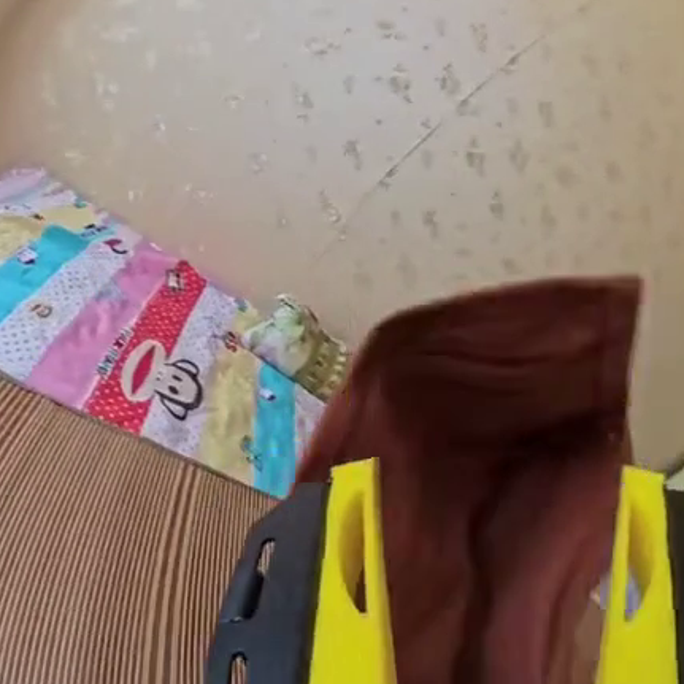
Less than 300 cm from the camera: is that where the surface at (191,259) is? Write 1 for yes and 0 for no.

1

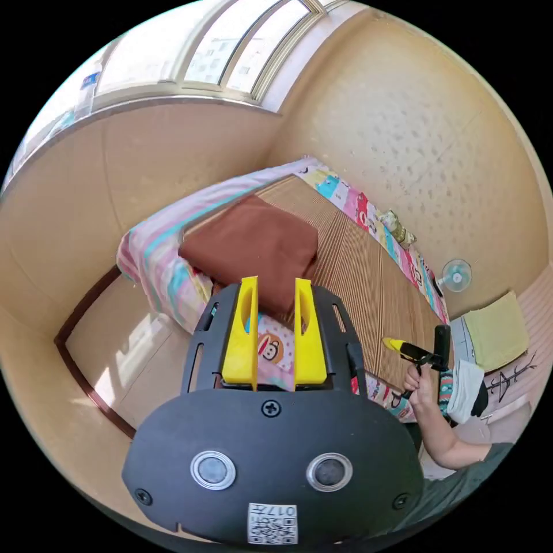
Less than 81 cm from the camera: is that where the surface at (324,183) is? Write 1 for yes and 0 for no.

0

